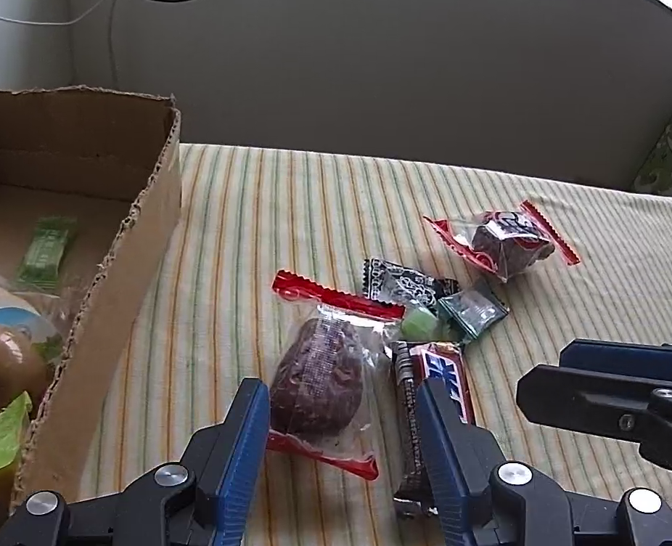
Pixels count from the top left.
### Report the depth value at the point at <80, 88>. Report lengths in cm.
18.5 centimetres

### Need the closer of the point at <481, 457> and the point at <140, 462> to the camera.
The point at <481, 457>

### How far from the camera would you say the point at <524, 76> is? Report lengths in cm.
63.5 centimetres

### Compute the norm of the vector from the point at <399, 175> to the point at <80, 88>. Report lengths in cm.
20.1 centimetres

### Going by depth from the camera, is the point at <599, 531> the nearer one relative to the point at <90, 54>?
Yes

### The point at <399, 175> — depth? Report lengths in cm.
28.7 centimetres

